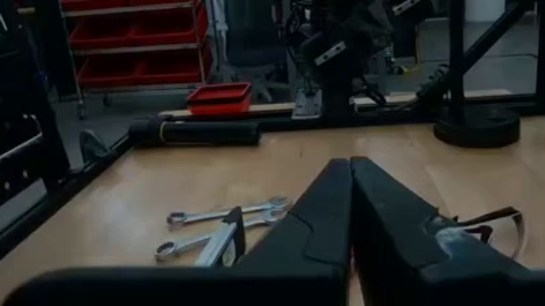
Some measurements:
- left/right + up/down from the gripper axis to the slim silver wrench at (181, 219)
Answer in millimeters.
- You'd move 157 mm to the left and 239 mm down.
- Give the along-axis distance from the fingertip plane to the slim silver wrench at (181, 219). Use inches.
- About 12.8 in along the axis.
